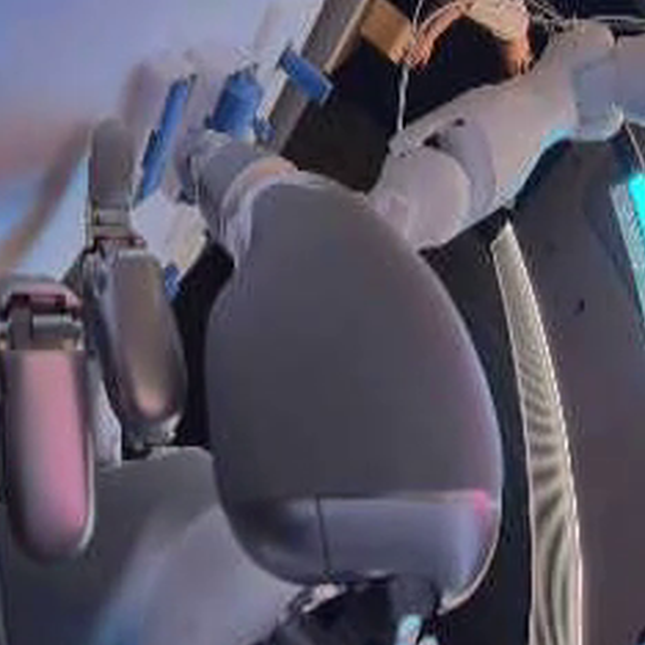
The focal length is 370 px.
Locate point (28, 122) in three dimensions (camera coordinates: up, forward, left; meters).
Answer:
(0.041, 0.068, 0.073)

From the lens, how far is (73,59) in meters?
0.071

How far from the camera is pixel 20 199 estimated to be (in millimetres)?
82

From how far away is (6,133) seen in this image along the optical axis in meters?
0.063

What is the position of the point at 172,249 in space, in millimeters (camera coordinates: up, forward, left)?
(50, 303, 129)

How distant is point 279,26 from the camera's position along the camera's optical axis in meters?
0.212

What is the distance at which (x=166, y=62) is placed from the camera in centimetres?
11.3

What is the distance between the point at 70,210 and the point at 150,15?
0.216 ft

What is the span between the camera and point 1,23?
0.044 metres

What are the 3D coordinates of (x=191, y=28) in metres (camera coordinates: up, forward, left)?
(0.090, 0.118, 0.045)

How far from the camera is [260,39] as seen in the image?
0.632ft

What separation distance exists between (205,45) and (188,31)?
0.78 inches

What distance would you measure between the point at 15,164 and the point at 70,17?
0.120ft

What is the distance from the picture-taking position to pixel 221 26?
13.9 cm

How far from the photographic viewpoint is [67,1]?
58 millimetres
